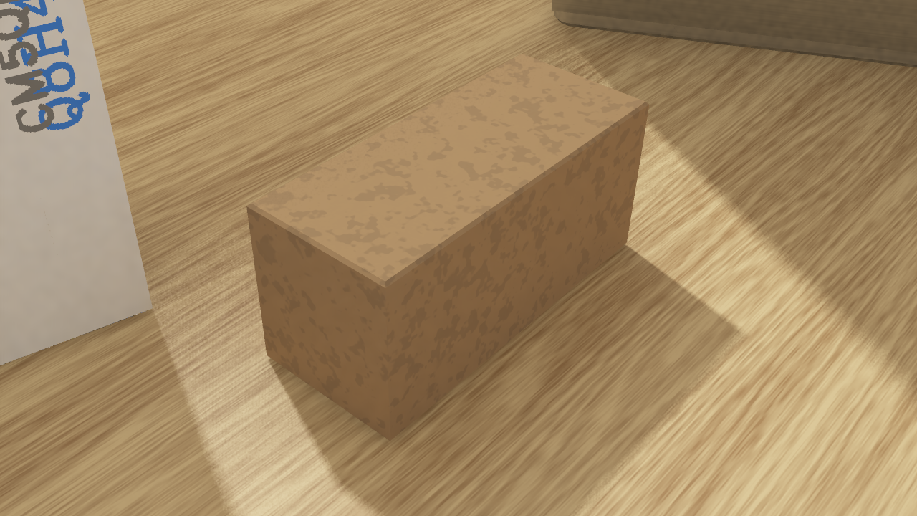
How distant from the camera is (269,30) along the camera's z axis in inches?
15.21

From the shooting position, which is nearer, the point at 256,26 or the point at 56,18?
the point at 56,18

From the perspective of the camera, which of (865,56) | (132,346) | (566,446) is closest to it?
(566,446)

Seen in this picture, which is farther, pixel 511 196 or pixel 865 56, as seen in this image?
pixel 865 56

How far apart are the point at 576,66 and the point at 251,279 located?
0.164 metres

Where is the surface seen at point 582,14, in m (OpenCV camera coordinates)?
(0.050, -0.097, 0.389)

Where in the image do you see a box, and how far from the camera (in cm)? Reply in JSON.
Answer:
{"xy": [444, 236], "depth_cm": 20.5}

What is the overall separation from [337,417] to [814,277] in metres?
0.139

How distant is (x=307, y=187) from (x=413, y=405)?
0.180ft

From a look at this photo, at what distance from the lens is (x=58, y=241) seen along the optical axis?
0.228 meters

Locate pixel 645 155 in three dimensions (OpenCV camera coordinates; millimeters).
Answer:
(61, -34, 320)

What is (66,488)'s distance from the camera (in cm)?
20.9

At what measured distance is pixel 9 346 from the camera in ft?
0.772

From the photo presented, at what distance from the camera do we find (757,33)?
37.7 cm

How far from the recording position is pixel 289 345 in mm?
231

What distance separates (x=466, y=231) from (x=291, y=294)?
0.141ft

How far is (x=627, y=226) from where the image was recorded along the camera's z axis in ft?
0.906

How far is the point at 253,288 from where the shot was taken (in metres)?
0.263
